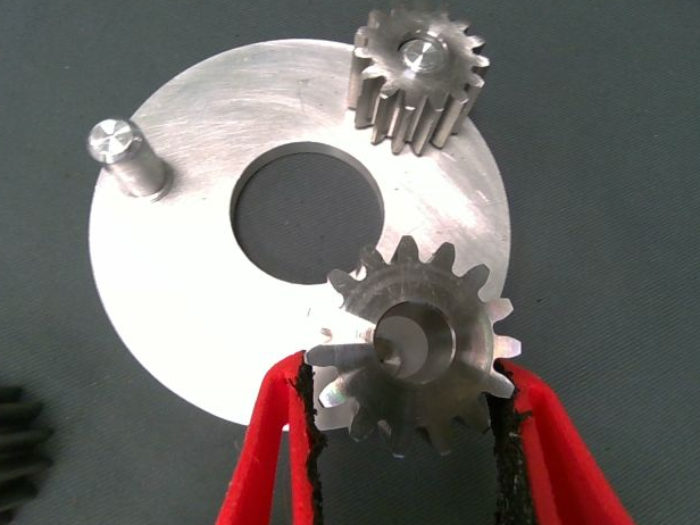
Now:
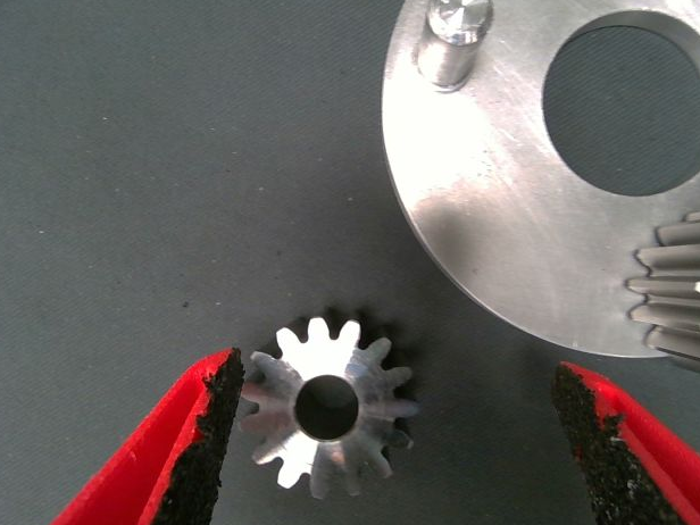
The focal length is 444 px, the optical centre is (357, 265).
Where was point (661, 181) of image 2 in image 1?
hidden
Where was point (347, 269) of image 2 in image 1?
[26, 338]
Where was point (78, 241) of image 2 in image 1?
out of view
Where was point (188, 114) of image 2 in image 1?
out of view
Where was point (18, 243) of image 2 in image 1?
out of view
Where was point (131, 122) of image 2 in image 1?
out of view
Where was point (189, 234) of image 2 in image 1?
out of view
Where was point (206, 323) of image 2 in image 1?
out of view
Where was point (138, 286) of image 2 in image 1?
out of view
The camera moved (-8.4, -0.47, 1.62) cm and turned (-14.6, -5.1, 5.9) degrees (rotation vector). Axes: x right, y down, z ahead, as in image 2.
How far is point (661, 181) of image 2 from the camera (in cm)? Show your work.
Same point in image 1: hidden, so can't triangulate
Depth ≈ 12.6 cm
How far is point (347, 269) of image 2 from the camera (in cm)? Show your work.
Same point in image 1: (26, 338)
Lens distortion: small
Without the rotation = (26, 338) rotated by (14.6, 5.1, -5.9) degrees = (92, 253)
Disparity in x = 92 − 347 = -255 px
Pixels from centre = 92 − 357 = -265 px
Depth = (focal length × move right − pixels from centre × move ahead) ÷ disparity = (444 × (-8.4) − (-265) × 1.62) ÷ (-255) = (-3729.6 − (-429.3)) ÷ (-255) = -3300.3 ÷ (-255) = 12.9 cm
